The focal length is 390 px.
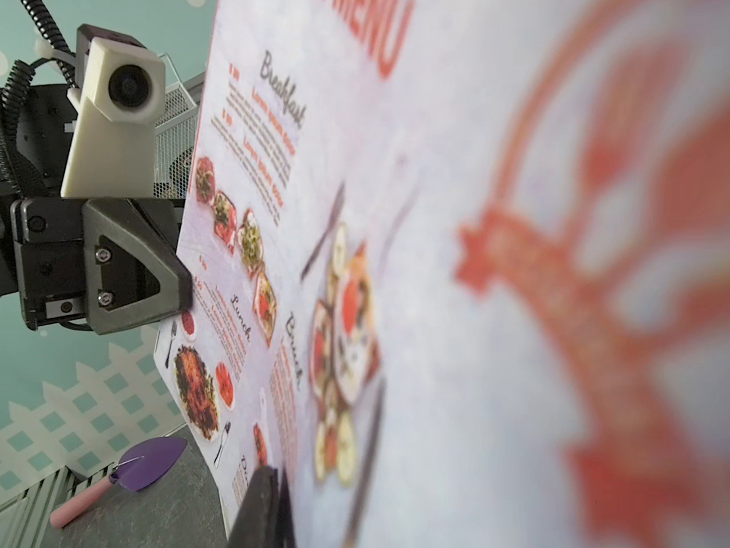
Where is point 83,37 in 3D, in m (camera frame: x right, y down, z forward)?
(-0.142, -0.112, 0.174)

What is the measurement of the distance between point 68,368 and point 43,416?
0.09 metres

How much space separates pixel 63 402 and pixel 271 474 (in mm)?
713

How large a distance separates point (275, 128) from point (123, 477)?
2.077ft

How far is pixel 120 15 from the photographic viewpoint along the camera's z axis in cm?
47.3

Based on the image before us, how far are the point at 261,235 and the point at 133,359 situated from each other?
2.097ft

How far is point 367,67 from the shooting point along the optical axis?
66mm

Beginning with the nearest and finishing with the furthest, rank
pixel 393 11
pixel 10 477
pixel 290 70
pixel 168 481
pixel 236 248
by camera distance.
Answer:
pixel 393 11 < pixel 290 70 < pixel 236 248 < pixel 168 481 < pixel 10 477

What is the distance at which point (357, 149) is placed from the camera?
6.8 cm

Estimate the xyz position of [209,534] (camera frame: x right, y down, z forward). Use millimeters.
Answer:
(-186, 291, 438)

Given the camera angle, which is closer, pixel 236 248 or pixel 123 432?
pixel 236 248

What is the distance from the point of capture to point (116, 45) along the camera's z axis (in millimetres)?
171

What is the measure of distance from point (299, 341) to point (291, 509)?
1.28 inches

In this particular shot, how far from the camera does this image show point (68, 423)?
588 millimetres

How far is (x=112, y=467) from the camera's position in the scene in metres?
0.60

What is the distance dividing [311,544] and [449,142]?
0.230 ft

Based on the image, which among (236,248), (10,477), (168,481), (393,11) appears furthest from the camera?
(10,477)

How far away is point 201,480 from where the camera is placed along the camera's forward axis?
50.5 centimetres

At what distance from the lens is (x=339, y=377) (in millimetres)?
75

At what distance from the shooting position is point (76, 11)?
450mm

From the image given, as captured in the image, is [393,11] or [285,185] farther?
[285,185]

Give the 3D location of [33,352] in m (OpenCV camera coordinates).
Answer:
(-0.532, 0.119, 0.535)
